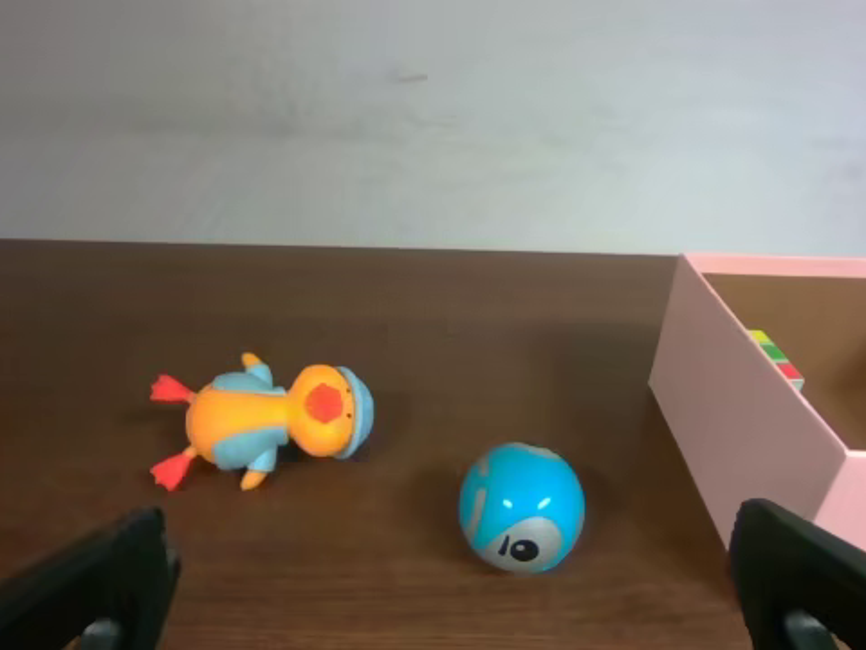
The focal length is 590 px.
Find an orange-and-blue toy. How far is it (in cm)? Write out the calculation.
Position in the image: (246, 414)
Endpoints: (186, 422), (372, 422)
Size in pixels = 372 - 186 = 186 px
True size ≈ 10.0 cm
Distance = focal length × true size / size in pixels = 590 × 10.0 / 186 = 31.7 cm
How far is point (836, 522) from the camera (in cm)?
22.8
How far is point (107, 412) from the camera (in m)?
0.38
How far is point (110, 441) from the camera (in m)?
0.35
